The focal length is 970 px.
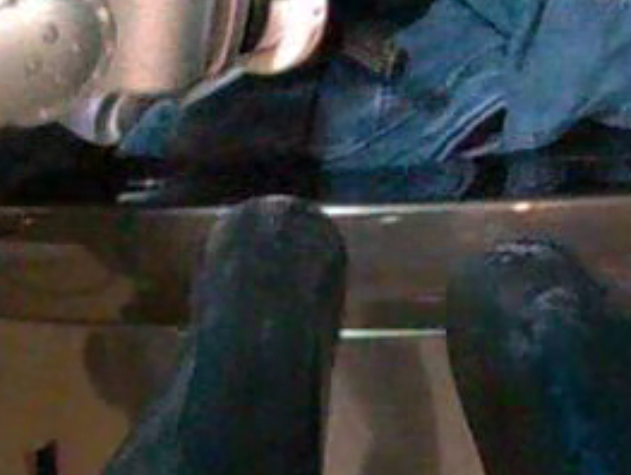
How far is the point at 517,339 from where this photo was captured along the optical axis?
8.1cm

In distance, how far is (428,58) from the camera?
45.0 centimetres

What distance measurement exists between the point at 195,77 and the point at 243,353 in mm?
280

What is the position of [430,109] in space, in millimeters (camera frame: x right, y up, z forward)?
(52, 59, 437)

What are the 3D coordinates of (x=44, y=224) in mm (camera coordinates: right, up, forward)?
(-112, 6, 401)

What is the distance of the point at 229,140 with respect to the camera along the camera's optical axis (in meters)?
0.454

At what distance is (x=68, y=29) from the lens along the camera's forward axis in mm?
296

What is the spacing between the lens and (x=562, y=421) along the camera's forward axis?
0.231ft

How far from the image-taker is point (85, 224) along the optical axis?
0.395 metres

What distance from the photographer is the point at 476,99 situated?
426mm

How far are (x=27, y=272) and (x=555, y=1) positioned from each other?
25.6cm

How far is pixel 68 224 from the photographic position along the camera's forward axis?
1.303 feet

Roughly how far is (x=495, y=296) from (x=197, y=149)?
1.218ft

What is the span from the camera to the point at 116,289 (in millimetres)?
402

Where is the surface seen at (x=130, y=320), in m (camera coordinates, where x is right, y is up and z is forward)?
(-0.077, -0.034, 0.405)
